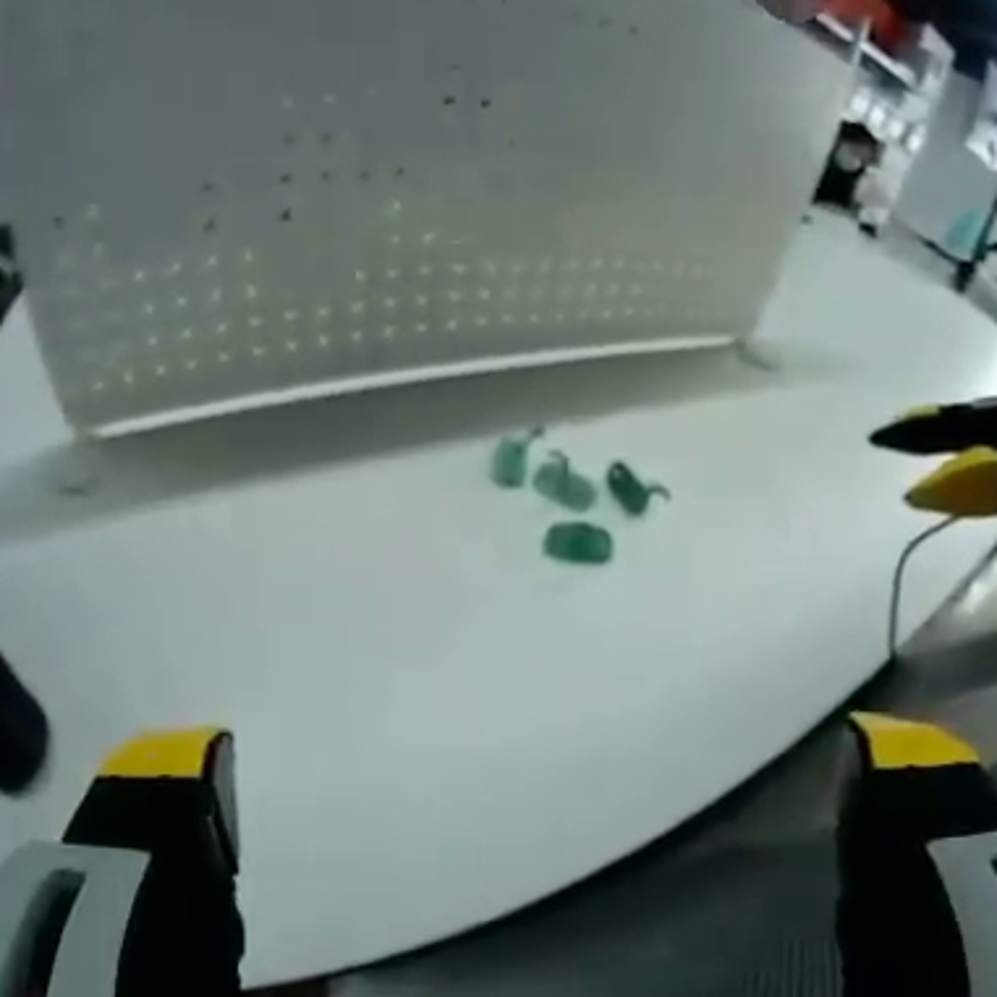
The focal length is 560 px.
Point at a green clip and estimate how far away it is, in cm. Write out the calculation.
Position in the image: (571, 540)
Edges: (545, 542), (613, 542)
Span in pixels = 613 - 545 = 68 px
Actual span ~ 4.6 cm
Depth = focal length * actual span / span in pixels = 560 * 4.6 / 68 = 37.9 cm
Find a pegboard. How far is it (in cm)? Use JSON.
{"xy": [323, 145], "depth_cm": 29.0}
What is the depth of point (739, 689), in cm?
30.8
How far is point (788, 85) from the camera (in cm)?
39.4
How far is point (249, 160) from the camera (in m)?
0.273
